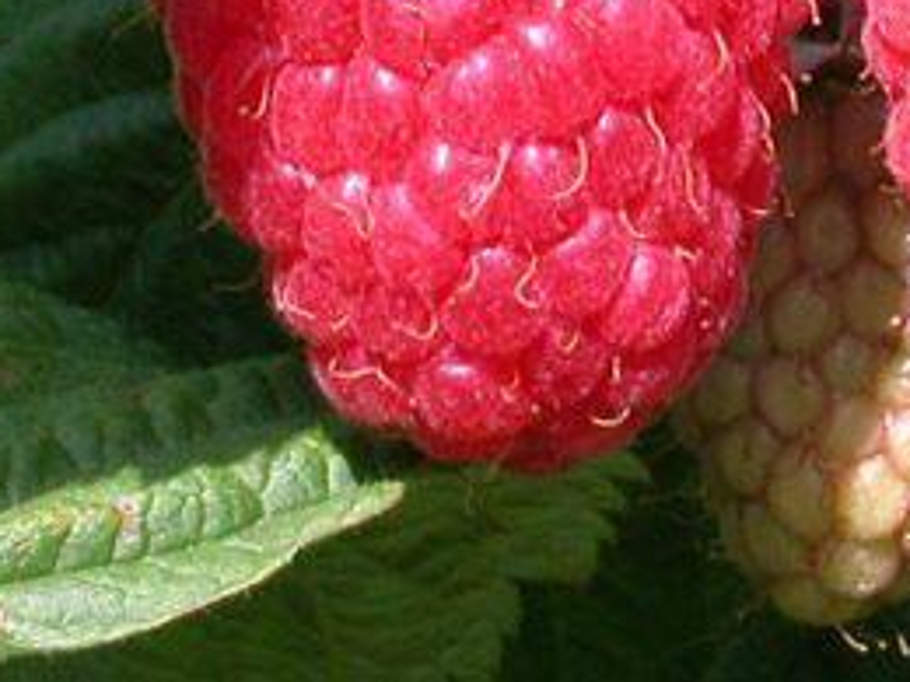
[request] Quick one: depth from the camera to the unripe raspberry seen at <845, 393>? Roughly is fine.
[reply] 22 cm
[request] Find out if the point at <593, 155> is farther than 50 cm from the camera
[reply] no
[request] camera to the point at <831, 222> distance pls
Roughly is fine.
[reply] 22 cm
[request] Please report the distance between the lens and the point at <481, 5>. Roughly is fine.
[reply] 21 cm
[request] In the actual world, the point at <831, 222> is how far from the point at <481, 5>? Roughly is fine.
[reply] 2 cm
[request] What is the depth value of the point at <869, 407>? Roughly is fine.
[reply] 22 cm
